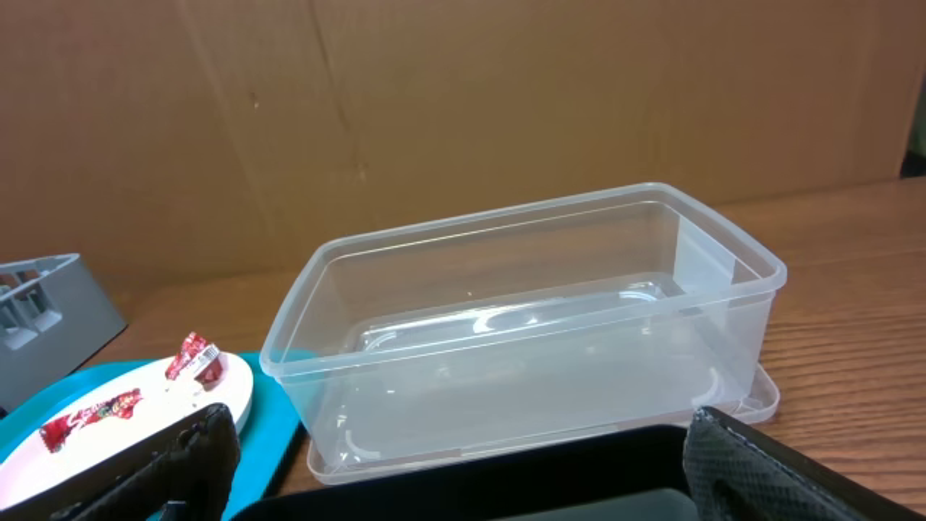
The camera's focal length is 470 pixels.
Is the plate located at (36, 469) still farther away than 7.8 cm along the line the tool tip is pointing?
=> yep
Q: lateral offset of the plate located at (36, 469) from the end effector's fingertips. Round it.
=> 33 cm left
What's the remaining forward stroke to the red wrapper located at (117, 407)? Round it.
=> 23 cm
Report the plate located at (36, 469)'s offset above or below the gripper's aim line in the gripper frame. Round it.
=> 23 cm down
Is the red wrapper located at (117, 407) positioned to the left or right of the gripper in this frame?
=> left
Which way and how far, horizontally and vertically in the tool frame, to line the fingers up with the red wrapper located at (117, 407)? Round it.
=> 29 cm left, then 21 cm down
